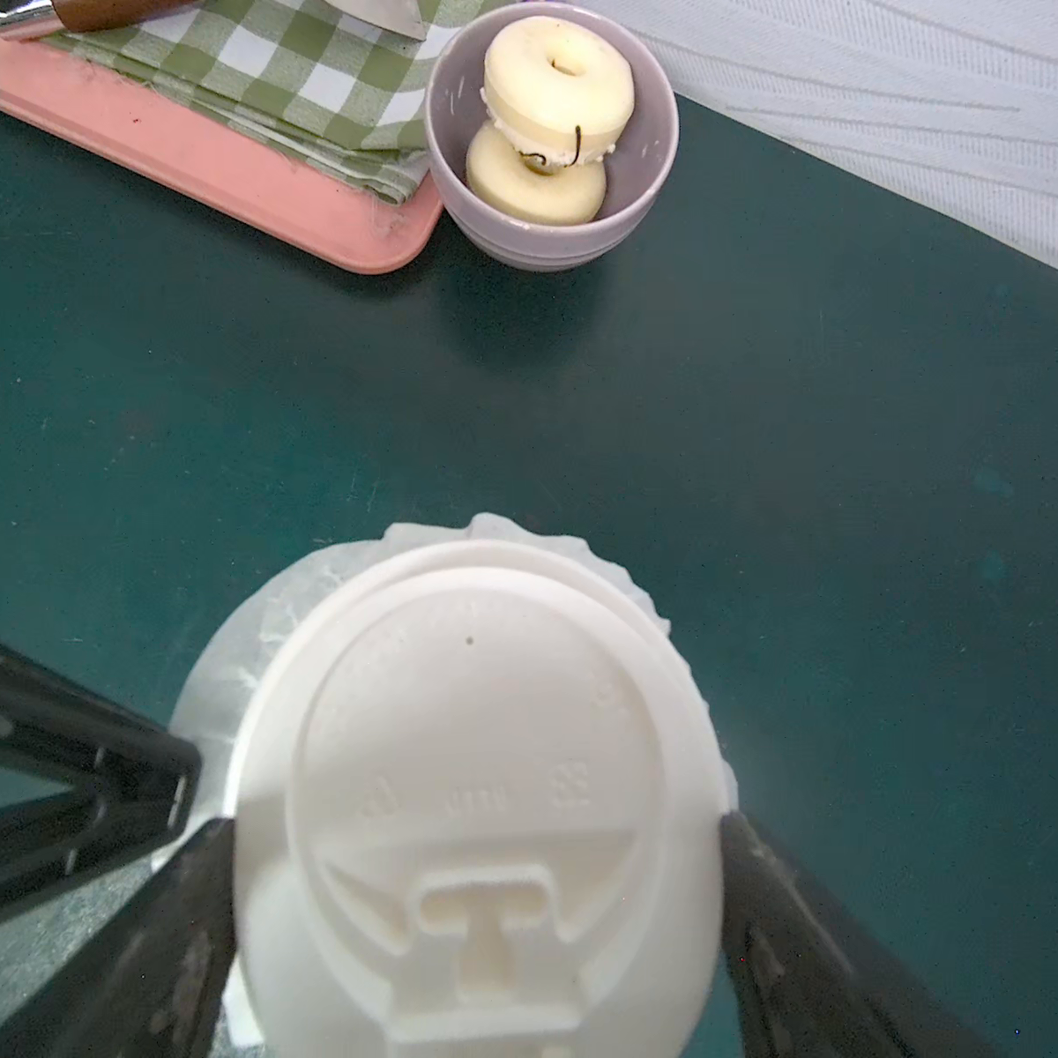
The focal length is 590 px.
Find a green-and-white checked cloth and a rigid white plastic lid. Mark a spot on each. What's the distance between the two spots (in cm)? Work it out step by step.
Green-and-white checked cloth: at (299, 75), depth ≈ 34.4 cm
Rigid white plastic lid: at (480, 799), depth ≈ 10.2 cm
Difference across the image ≈ 30.1 cm
Depth difference = 34.4 − 10.2 = 24.2 cm
Total distance = √(difference across the image² + depth difference²) = √(30.1² + 24.2²) = 38.6 cm
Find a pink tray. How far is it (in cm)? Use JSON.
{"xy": [70, 97], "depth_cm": 33.5}
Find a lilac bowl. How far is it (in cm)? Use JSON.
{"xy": [540, 248], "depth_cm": 28.1}
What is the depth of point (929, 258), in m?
0.354
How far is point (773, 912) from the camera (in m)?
0.076
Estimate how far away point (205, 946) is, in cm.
8.5
